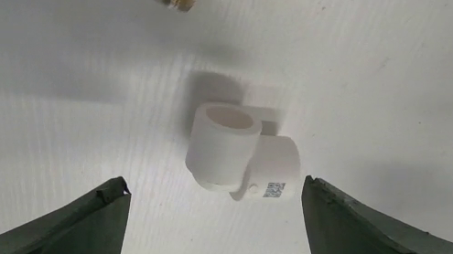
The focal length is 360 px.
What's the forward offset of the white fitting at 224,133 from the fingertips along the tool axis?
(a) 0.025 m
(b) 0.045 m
(a)

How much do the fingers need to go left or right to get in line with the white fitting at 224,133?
0.004 m to the right

